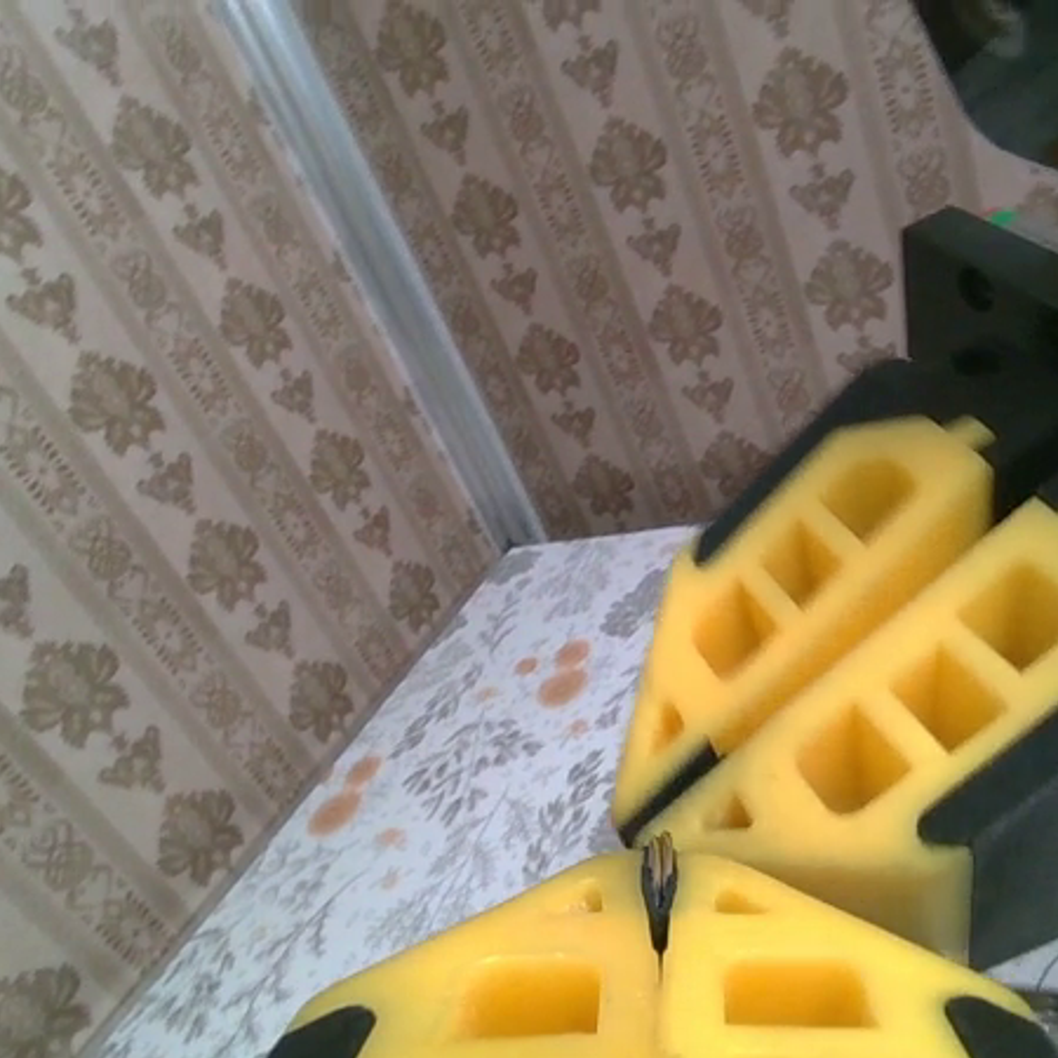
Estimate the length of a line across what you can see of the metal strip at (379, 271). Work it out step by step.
True size ≈ 5.4 cm
Endpoints: (360, 281), (413, 254)
Apparent size = √((413 − 360)² + (281 − 254)²) = 59 px
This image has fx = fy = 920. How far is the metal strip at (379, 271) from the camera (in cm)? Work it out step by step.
Distance = focal length × true size / apparent size = 920 × 5.4 / 59 = 84.2 cm
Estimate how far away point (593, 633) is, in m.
0.719
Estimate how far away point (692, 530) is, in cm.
80.0
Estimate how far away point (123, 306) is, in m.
0.632
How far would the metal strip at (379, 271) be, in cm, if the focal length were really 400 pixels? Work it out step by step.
Distance = focal length × true size / apparent size = 400 × 5.4 / 59 = 36.6 cm
